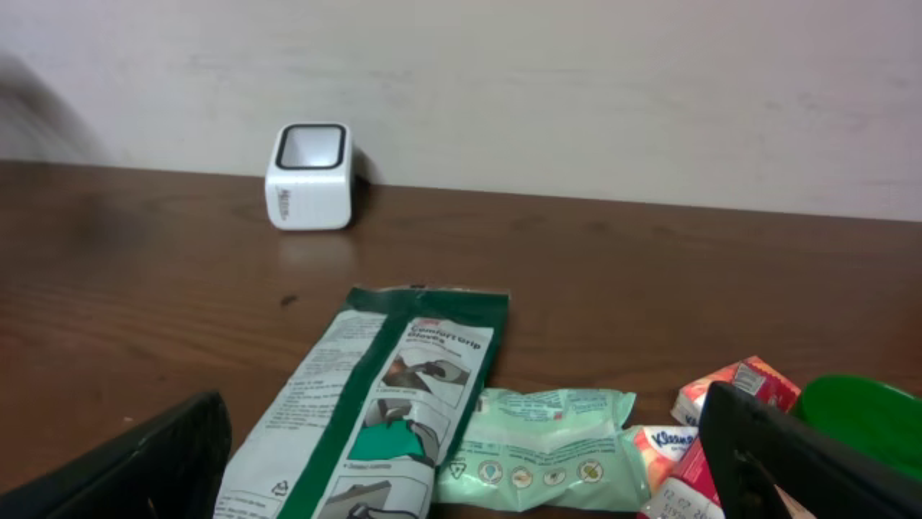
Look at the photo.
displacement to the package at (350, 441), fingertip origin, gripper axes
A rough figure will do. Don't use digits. six centimetres left, thirteen centimetres down, twelve centimetres forward
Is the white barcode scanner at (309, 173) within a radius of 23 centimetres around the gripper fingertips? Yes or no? no
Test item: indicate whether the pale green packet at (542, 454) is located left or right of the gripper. right
